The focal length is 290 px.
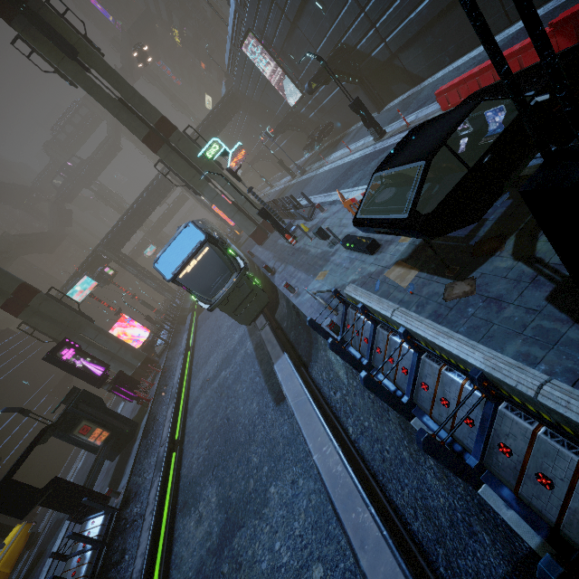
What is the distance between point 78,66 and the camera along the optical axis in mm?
16719

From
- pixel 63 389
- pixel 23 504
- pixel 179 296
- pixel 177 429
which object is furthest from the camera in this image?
pixel 179 296

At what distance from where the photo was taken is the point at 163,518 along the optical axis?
968 cm

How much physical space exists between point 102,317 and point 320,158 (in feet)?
148

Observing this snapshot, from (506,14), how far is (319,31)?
11.9 m

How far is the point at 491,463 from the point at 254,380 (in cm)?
935

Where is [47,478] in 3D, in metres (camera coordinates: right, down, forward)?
(-20.10, 15.67, 24.05)

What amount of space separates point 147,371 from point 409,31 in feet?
83.5

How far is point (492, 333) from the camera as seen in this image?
4.45 m

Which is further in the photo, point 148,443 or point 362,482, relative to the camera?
point 148,443

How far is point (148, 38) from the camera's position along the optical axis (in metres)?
65.0

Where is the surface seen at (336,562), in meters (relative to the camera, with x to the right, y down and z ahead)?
(0.83, 4.79, 5.08)

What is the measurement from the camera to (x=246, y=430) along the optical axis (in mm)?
9797

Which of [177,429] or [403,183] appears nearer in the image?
[403,183]

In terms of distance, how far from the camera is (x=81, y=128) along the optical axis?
75750 mm

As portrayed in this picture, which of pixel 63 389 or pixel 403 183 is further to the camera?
pixel 63 389

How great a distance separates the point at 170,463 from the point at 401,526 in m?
10.4

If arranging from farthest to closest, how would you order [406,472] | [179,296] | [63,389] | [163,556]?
[179,296], [63,389], [163,556], [406,472]

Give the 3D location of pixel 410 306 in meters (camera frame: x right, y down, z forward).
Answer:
(2.56, 0.35, 6.14)

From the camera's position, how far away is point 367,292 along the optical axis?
6086 millimetres

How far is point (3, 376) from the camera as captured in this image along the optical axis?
28375 mm

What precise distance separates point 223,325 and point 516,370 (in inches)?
724

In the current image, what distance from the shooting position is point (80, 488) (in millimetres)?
11547
